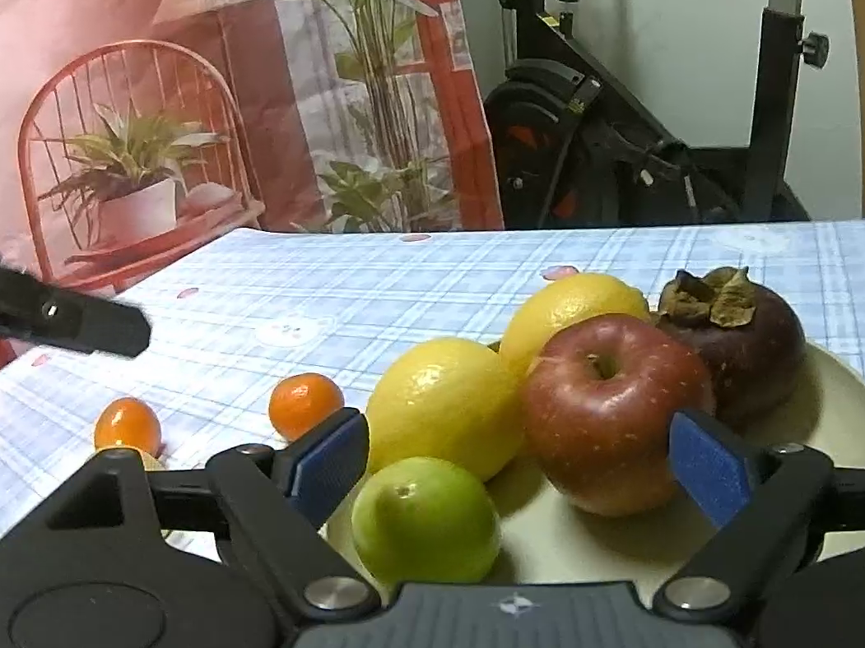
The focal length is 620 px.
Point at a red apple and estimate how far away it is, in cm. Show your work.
Pixel: (609, 381)
Opposite edges: (571, 501), (650, 325)
Apparent size = √((650 - 571)² + (501 - 325)²) = 193 px
Actual size ≈ 5.9 cm
Distance from the camera = focal length · actual size / apparent size = 620 · 5.9 / 193 = 19.0 cm
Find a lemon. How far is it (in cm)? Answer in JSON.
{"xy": [448, 400], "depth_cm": 20.4}
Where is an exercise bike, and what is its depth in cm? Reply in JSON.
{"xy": [582, 155], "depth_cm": 124.5}
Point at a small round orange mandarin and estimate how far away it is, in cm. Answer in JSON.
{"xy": [303, 400], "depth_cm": 26.8}
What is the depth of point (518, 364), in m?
0.236
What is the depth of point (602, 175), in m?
1.234
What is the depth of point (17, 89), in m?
0.714
